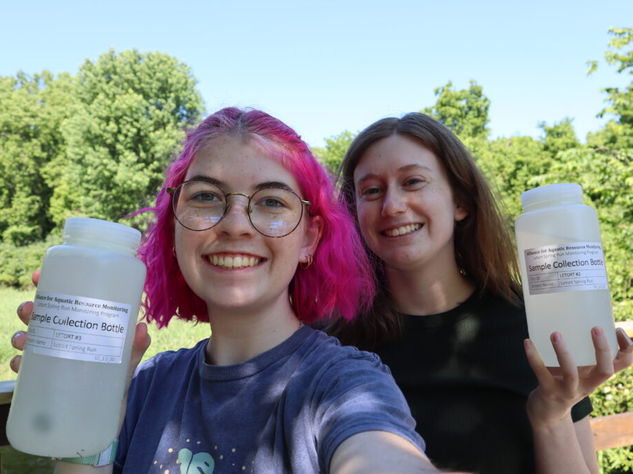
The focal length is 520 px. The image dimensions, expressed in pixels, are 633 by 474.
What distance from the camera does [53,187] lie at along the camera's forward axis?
31894 mm

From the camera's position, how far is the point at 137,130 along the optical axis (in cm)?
2815

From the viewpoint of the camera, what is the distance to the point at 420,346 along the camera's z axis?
1976 mm

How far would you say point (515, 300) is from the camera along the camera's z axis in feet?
6.79

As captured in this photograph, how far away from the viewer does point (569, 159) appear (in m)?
6.84

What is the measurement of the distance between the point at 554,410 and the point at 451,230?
0.79m

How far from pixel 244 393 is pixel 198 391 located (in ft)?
0.57

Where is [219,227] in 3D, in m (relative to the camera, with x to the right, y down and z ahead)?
(-0.25, -0.02, 1.36)

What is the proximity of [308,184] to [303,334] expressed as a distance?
0.42m

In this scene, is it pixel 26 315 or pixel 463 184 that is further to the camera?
pixel 463 184

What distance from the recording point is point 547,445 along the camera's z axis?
168 centimetres

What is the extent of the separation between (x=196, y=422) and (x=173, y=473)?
13cm

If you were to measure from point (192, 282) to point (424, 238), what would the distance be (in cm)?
99

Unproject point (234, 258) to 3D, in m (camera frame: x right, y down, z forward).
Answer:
(-0.21, 0.06, 1.35)

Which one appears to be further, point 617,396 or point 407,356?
point 617,396

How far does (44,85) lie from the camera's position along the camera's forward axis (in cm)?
3803

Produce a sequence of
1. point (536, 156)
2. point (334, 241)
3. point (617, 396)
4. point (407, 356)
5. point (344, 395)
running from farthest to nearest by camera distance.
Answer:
1. point (536, 156)
2. point (617, 396)
3. point (407, 356)
4. point (334, 241)
5. point (344, 395)

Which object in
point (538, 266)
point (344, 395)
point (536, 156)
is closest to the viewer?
point (344, 395)

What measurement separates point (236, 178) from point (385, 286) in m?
1.04

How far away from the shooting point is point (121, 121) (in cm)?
2780

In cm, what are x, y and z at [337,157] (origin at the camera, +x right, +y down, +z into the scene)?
(114, -431, 2843)

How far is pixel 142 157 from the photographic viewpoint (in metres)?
28.2

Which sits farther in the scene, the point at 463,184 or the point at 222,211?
the point at 463,184
